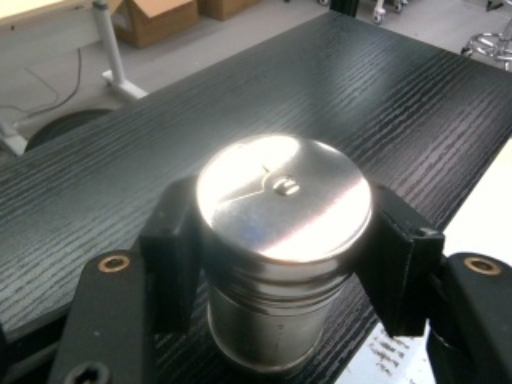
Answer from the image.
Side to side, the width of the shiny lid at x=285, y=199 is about 0.033 meters.
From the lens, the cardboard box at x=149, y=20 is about 2.041 meters away.
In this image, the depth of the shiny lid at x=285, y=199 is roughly 0.066 meters.
